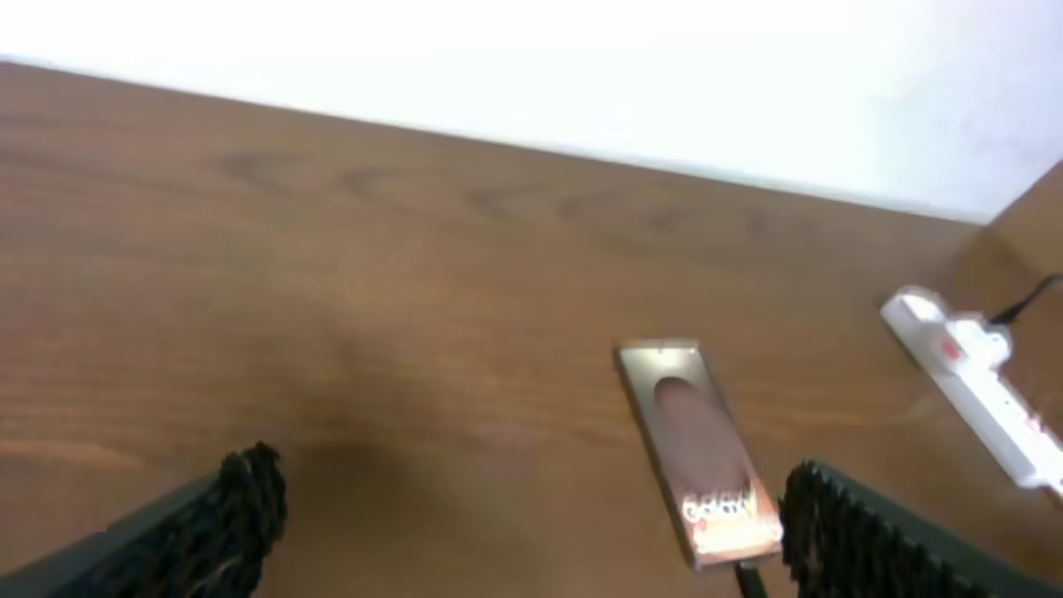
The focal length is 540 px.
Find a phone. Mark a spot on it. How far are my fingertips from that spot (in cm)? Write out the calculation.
Where the fingertips would meet: pixel (529, 490), depth ~ 9.5 cm
Phone: pixel (698, 449), depth ~ 36.7 cm
Ahead = object depth - fingertip depth = 36.7 - 9.5 = 27.2 cm
Right of the fingertips ~ 11.2 cm
Down from the fingertips ~ 6.9 cm
Straight-line distance = sqrt(ahead**2 + right**2 + down**2) = sqrt(27.2**2 + 11.2**2 + 6.9**2) = 30.2 cm
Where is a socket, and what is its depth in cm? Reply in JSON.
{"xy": [980, 372], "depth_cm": 50.2}
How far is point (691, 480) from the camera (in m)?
0.349
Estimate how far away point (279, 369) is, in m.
0.325
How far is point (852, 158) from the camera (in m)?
0.715
